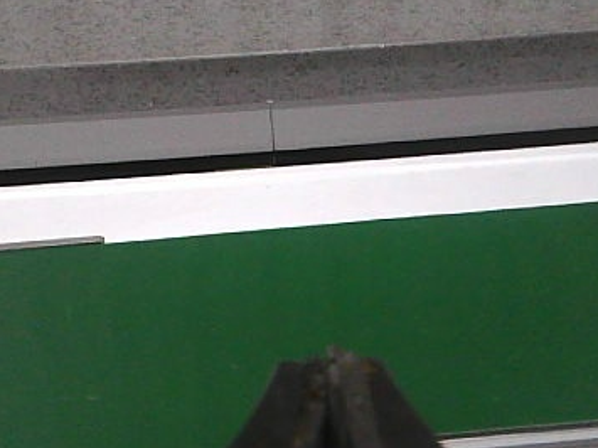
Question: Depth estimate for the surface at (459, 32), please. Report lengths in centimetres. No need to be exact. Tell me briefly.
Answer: Approximately 61cm.

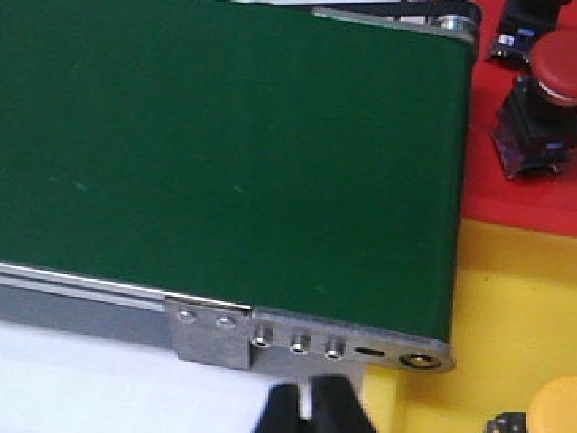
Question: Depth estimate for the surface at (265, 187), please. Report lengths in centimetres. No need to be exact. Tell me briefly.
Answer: Approximately 32cm.

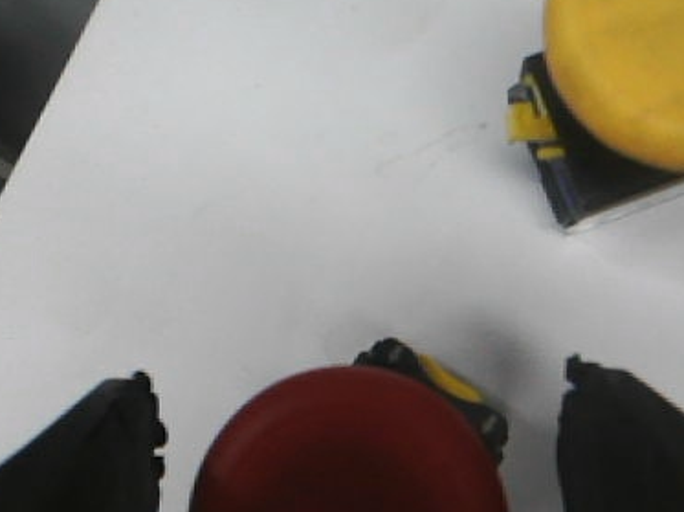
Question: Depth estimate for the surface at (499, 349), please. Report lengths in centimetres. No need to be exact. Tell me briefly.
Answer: Approximately 18cm.

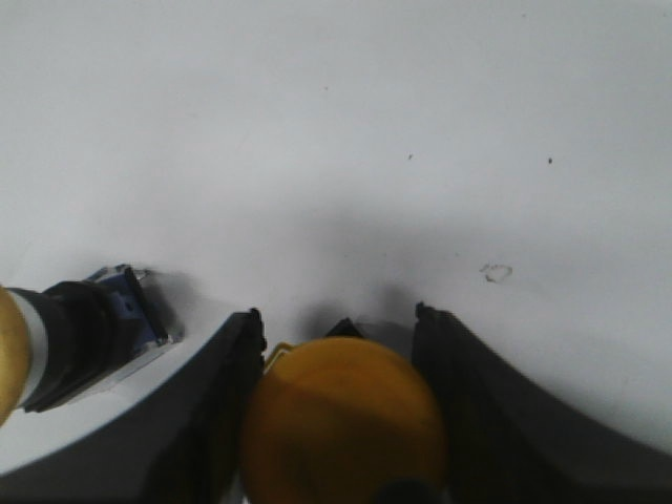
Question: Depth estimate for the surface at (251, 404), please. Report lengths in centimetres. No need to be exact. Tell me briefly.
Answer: Approximately 10cm.

